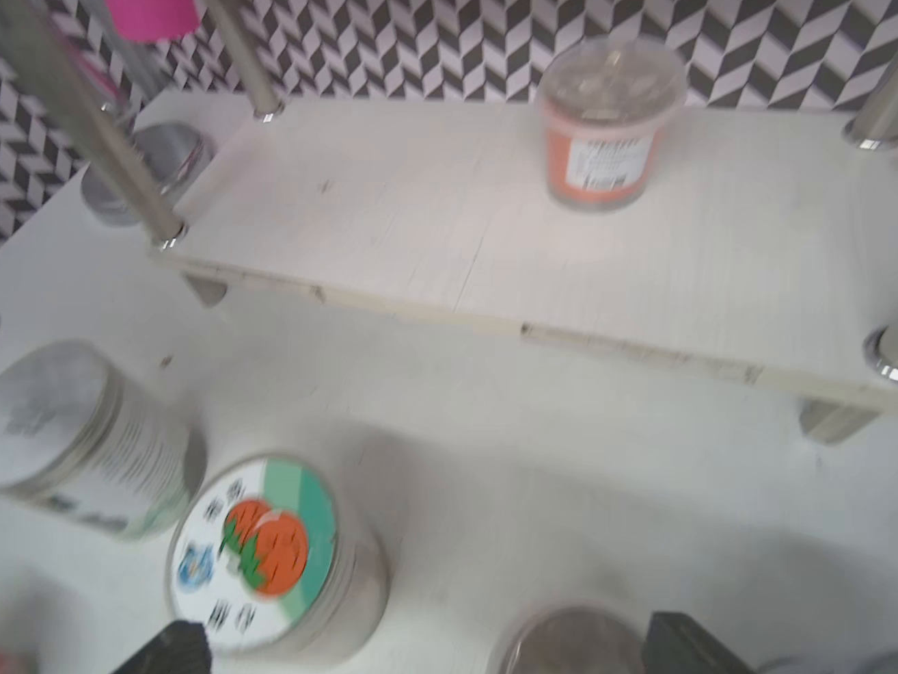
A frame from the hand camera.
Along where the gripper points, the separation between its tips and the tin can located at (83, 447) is 5.3 inches.
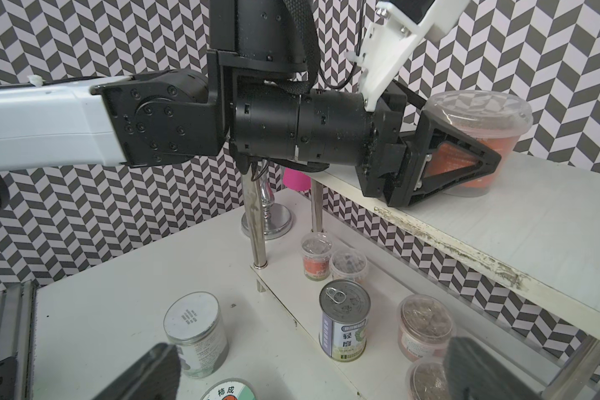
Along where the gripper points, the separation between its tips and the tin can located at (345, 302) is 9.1 inches.
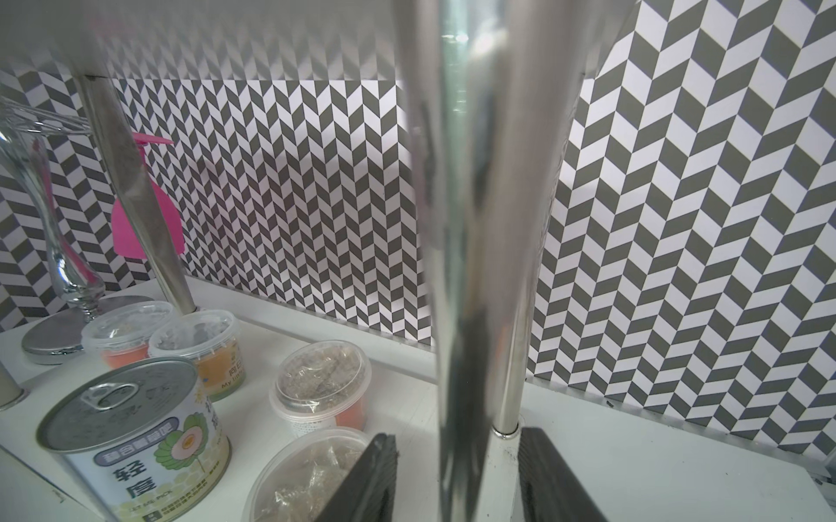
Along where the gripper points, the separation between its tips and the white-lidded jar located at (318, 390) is 4.1 inches.
